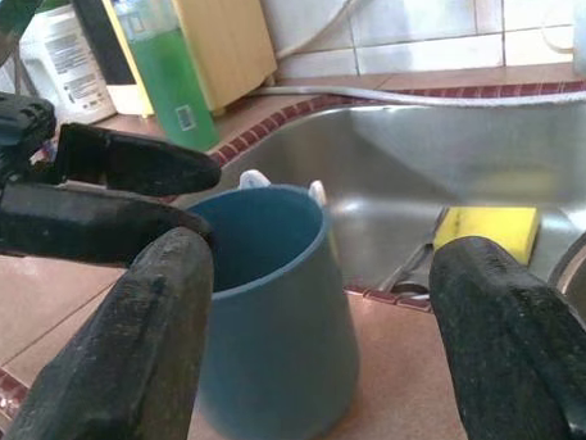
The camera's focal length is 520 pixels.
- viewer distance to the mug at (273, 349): 182 mm
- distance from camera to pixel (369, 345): 260 mm
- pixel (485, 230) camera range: 544 mm
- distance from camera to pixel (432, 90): 573 mm
